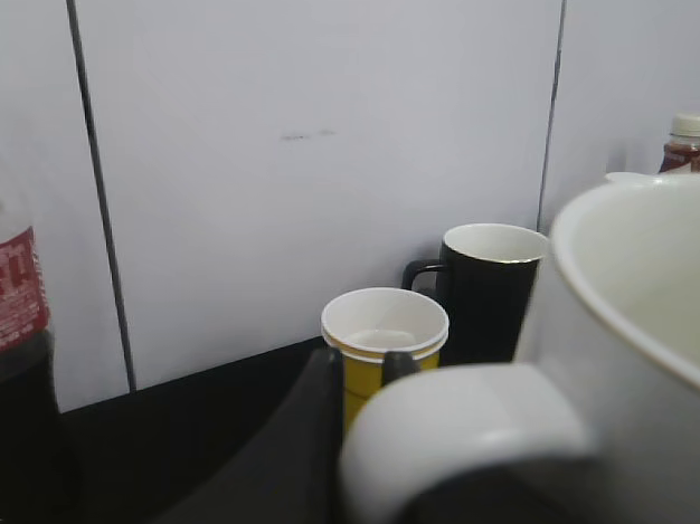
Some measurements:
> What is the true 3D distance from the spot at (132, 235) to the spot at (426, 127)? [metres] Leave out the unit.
0.241
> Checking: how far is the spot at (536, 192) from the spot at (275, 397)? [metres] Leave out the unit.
0.331
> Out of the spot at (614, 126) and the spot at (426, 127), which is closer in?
spot at (426, 127)
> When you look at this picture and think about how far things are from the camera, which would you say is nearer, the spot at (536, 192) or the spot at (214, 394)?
spot at (214, 394)
